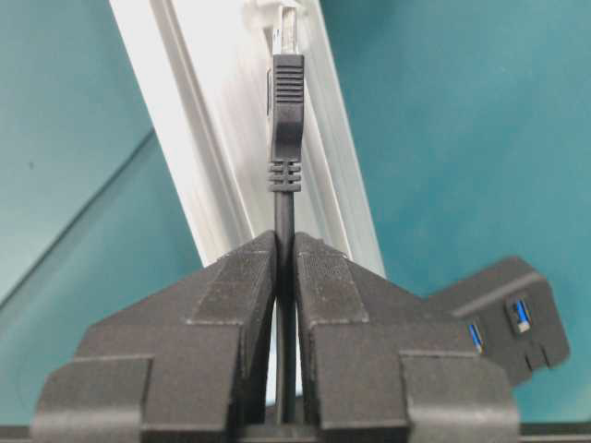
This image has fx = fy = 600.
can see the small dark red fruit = no
the black hub depth value = 23.1 cm
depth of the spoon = not in view
